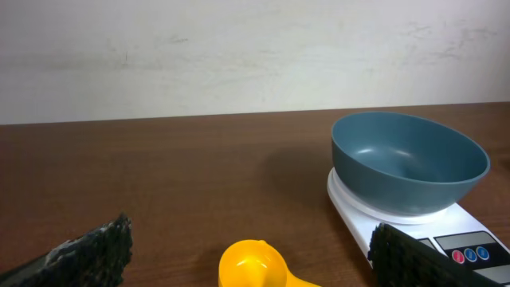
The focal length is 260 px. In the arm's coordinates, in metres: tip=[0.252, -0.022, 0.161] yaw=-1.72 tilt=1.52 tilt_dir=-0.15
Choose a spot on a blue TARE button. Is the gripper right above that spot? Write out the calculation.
Blue TARE button: at (482, 252)
Spot straight below the gripper: below the image
Gap right in the image ~ 0.241 m
Gap up in the image ~ 0.116 m
Image right, in the arm's axes = (cos(yaw), sin(yaw)) = (cos(-1.72), sin(-1.72)) = (-0.149, -0.989)
Image up, in the arm's axes = (-sin(yaw), cos(yaw)) = (0.989, -0.149)
Move = gap right * image right + gap up * image up = 0.241 * (-0.149, -0.989) + 0.116 * (0.989, -0.149) = (0.079, -0.256) m
Goal = tip + move = (0.252, -0.022) + (0.079, -0.256) = (0.331, -0.278) m
Length of the move = sqrt(0.079**2 + (-0.256)**2) = 0.268 m
Lined up (within 0.02 m)? 0.268 >= 0.02, so no
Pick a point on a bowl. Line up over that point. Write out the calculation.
Bowl: at (409, 163)
Spot straight below the gripper: below the image
Gap right in the image ~ 0.221 m
Gap up in the image ~ 0.243 m
Image right, in the arm's axes = (cos(yaw), sin(yaw)) = (cos(-1.72), sin(-1.72)) = (-0.149, -0.989)
Image up, in the arm's axes = (-sin(yaw), cos(yaw)) = (0.989, -0.149)
Move = gap right * image right + gap up * image up = 0.221 * (-0.149, -0.989) + 0.243 * (0.989, -0.149) = (0.207, -0.255) m
Goal = tip + move = (0.252, -0.022) + (0.207, -0.255) = (0.459, -0.277) m
Length of the move = sqrt(0.207**2 + (-0.255)**2) = 0.328 m
Lined up to begin with (within 0.02 m)? 0.328 >= 0.02, so no
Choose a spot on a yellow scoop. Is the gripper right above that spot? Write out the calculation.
Yellow scoop: at (252, 262)
Spot straight below the gripper: below the image
Gap right in the image ~ -0.003 m
Gap up in the image ~ 0.098 m
Image right, in the arm's axes = (cos(yaw), sin(yaw)) = (cos(-1.72), sin(-1.72)) = (-0.149, -0.989)
Image up, in the arm's axes = (-sin(yaw), cos(yaw)) = (0.989, -0.149)
Move = gap right * image right + gap up * image up = -0.003 * (-0.149, -0.989) + 0.098 * (0.989, -0.149) = (0.097, -0.012) m
Goal = tip + move = (0.252, -0.022) + (0.097, -0.012) = (0.349, -0.034) m
Length of the move = sqrt(0.097**2 + (-0.012)**2) = 0.098 m
Lined up (within 0.02 m)? 0.098 >= 0.02, so no
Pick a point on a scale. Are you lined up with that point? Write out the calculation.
Scale: at (447, 229)
Spot straight below the gripper: below the image
Gap right in the image ~ 0.220 m
Gap up in the image ~ 0.143 m
Image right, in the arm's axes = (cos(yaw), sin(yaw)) = (cos(-1.72), sin(-1.72)) = (-0.149, -0.989)
Image up, in the arm's axes = (-sin(yaw), cos(yaw)) = (0.989, -0.149)
Move = gap right * image right + gap up * image up = 0.220 * (-0.149, -0.989) + 0.143 * (0.989, -0.149) = (0.109, -0.239) m
Goal = tip + move = (0.252, -0.022) + (0.109, -0.239) = (0.361, -0.261) m
Length of the move = sqrt(0.109**2 + (-0.239)**2) = 0.263 m
Lined up (within 0.02 m)? 0.263 >= 0.02, so no
